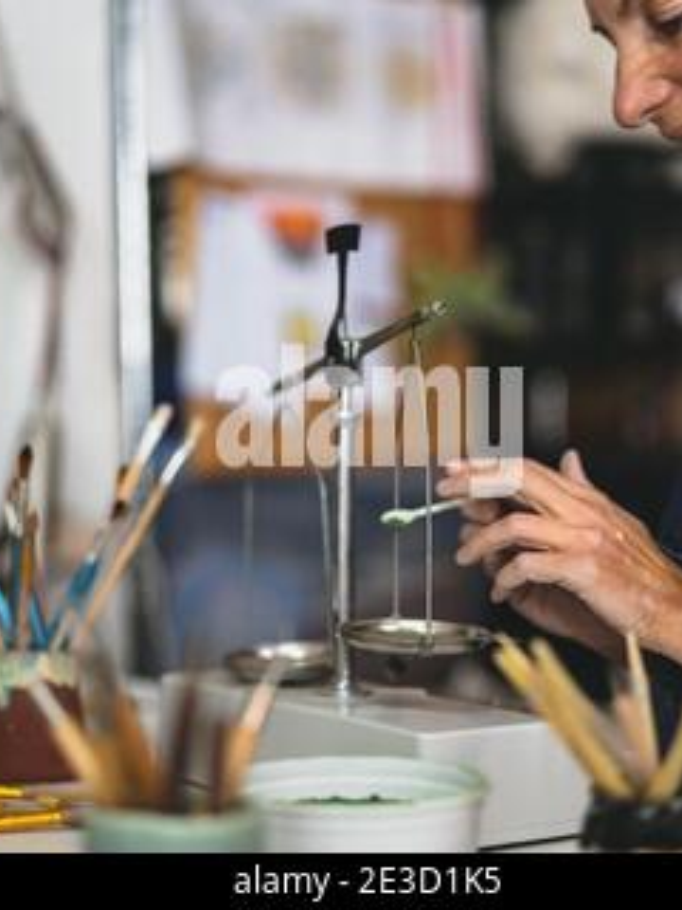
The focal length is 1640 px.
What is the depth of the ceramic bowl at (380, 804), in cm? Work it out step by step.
Edge pixels: (247, 795), (487, 795)
True size across the line of sight: about 11.3 cm
Size in the image = 487 - 247 = 240 px
Depth = focal length * true size / size in the image = 1640 * 11.3 / 240 = 77.2 cm
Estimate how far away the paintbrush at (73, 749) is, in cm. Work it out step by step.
Edge pixels: (32, 681), (103, 801)
True size across the line of sight: about 5.9 cm
Size in the image = sqrt((103 - 32)^2 + (801 - 681)^2) = 139 px
Depth = focal length * true size / size in the image = 1640 * 5.9 / 139 = 69.6 cm
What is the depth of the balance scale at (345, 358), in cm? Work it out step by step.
Edge pixels: (329, 227), (502, 838)
True size across the line of sight: about 39.4 cm
Size in the image = sqrt((502 - 329)^2 + (838 - 227)^2) = 635 px
Depth = focal length * true size / size in the image = 1640 * 39.4 / 635 = 101.8 cm
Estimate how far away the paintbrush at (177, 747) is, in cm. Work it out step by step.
Edge pixels: (184, 681), (171, 813)
True size across the line of sight: about 5.5 cm
Size in the image = sqrt((184 - 171)^2 + (813 - 681)^2) = 133 px
Depth = focal length * true size / size in the image = 1640 * 5.5 / 133 = 67.8 cm
